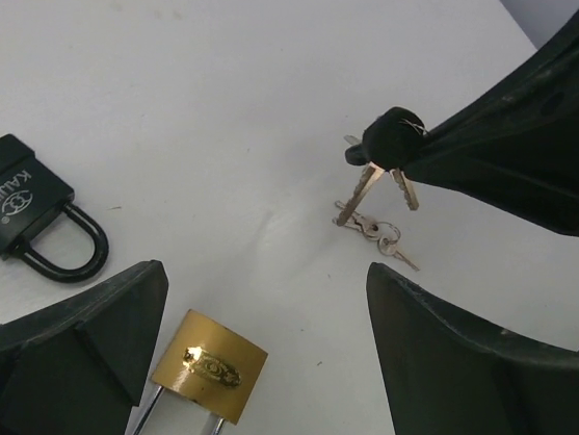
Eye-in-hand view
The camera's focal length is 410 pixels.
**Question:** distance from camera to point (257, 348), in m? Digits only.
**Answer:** 0.247

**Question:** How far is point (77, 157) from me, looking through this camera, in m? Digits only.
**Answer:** 0.259

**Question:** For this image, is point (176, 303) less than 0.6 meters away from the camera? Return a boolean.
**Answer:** True

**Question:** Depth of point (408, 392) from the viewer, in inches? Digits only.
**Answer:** 3.9

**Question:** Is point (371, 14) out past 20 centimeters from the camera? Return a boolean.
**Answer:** True

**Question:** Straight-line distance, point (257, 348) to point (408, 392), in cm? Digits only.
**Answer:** 16.0

